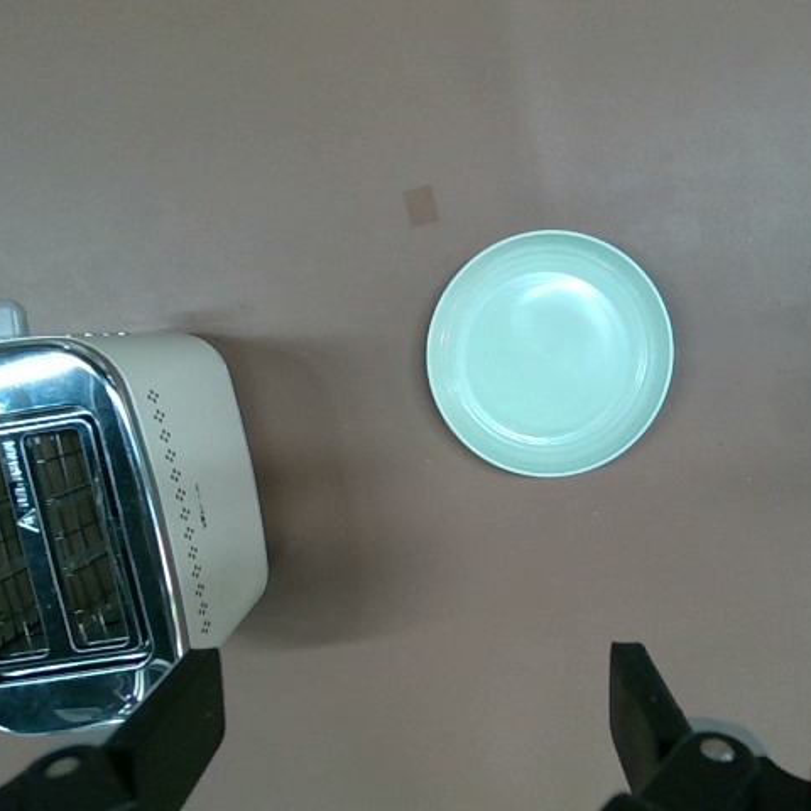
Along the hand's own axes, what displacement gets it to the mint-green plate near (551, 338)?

right by 8.4 cm / up by 9.0 cm / forward by 38.9 cm

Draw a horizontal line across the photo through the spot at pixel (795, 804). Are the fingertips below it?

no

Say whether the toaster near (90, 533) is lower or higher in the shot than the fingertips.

higher

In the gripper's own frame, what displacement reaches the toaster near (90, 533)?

left by 22.9 cm / down by 3.8 cm / forward by 25.2 cm

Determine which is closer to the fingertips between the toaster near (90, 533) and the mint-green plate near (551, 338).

the toaster

